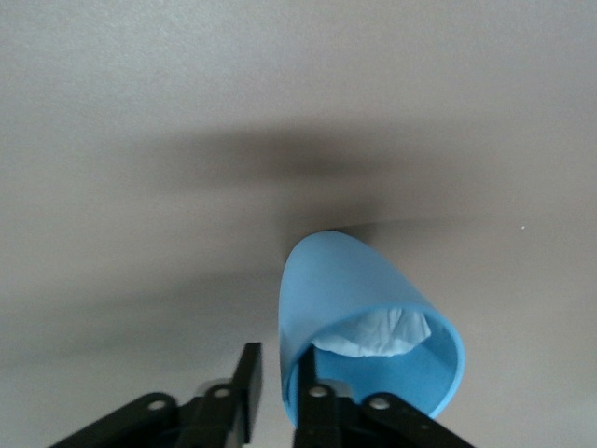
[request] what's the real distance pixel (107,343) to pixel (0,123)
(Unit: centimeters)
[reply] 14.7
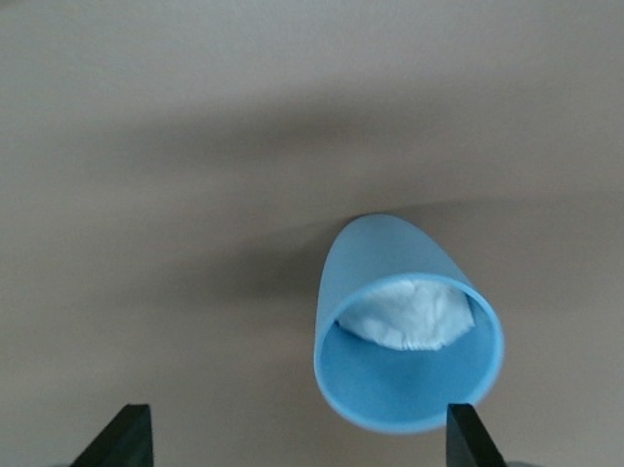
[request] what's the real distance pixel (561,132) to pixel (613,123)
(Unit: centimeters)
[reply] 3.0
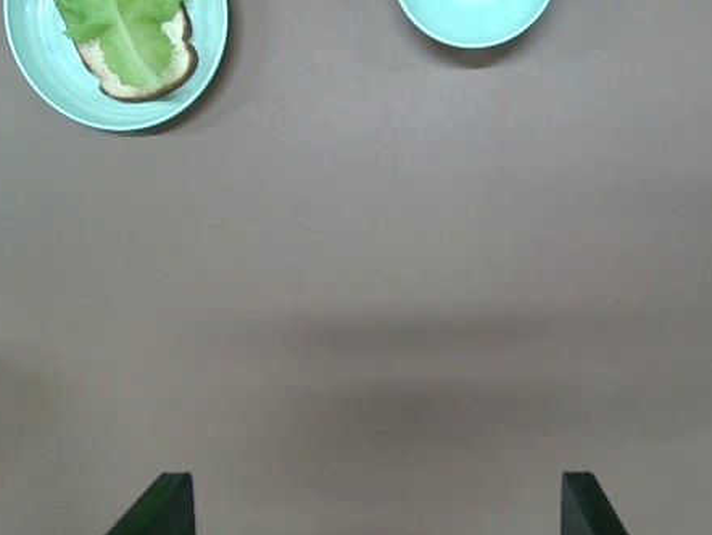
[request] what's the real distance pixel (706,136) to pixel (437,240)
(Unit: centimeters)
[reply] 25.7
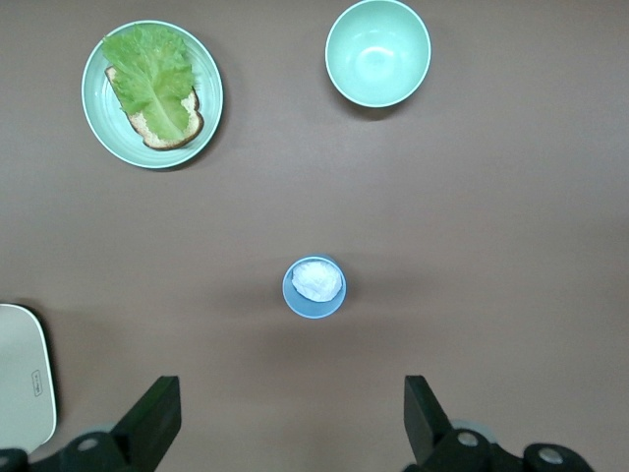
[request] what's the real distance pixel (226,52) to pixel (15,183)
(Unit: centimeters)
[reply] 37.5
